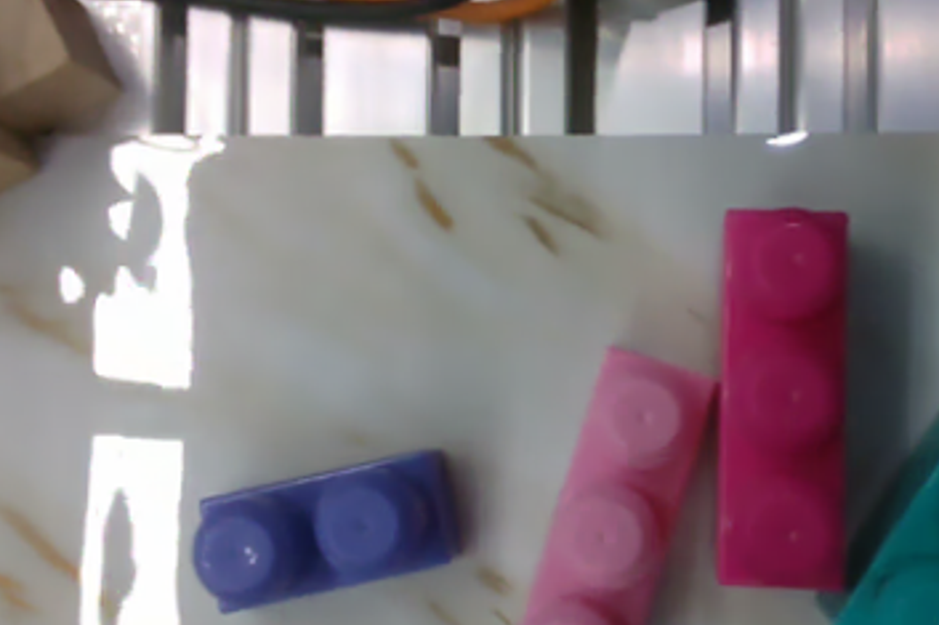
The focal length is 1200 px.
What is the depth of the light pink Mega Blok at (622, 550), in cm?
30.8
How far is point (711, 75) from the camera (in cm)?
34.3
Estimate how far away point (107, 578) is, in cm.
34.0
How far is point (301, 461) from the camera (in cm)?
33.9
